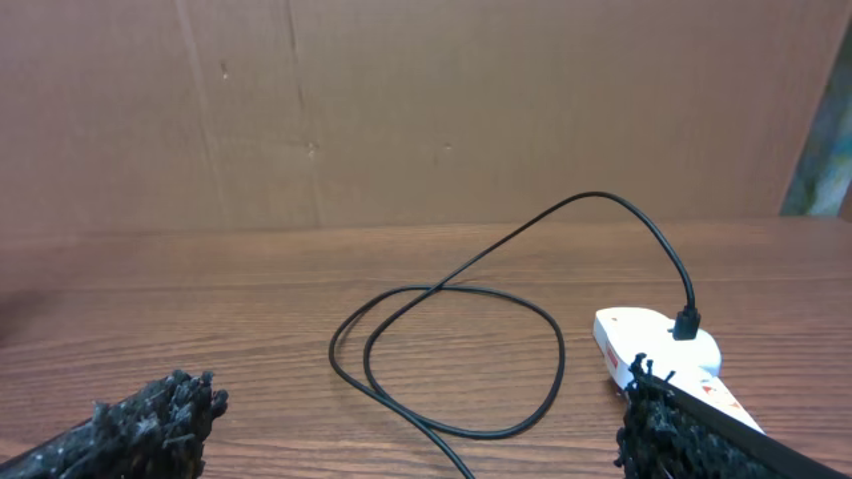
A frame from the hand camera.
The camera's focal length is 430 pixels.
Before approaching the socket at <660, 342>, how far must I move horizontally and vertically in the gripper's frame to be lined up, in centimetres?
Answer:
It's 16 centimetres right and 12 centimetres down.
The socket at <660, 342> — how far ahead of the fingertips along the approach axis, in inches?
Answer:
About 7 inches along the axis.
